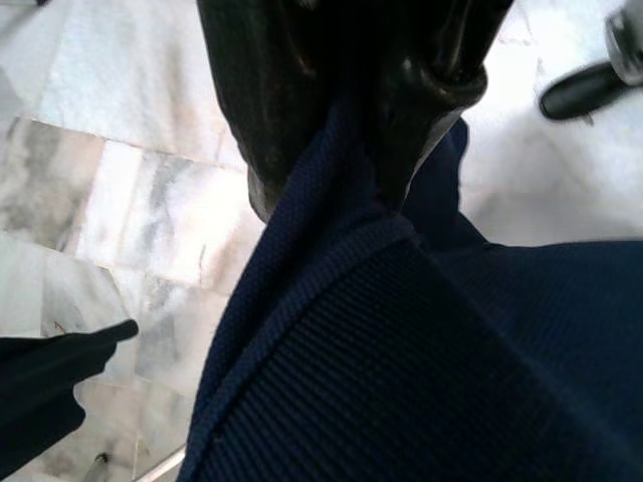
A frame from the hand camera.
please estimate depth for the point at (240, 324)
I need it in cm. 6.1 cm
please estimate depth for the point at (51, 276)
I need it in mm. 984 mm
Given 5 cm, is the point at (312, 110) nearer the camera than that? no
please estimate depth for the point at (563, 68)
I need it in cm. 62.8 cm
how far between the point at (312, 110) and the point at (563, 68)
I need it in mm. 731 mm
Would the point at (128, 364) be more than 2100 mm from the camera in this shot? no
